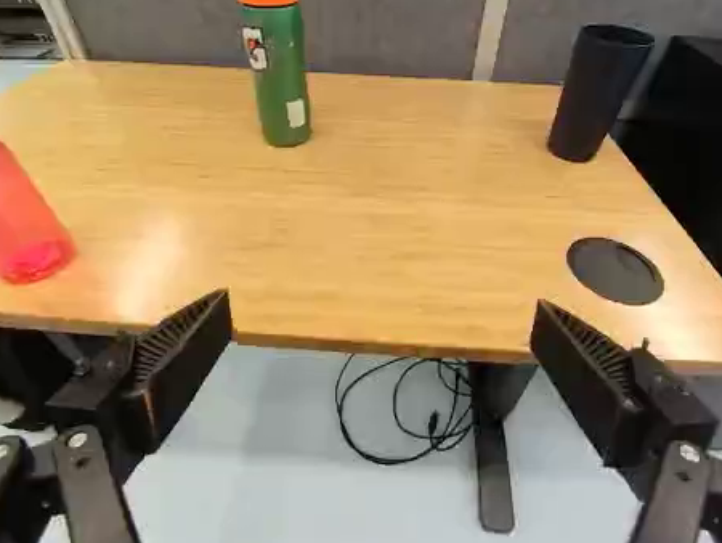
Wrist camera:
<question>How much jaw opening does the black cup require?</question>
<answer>7.9 cm or so.</answer>
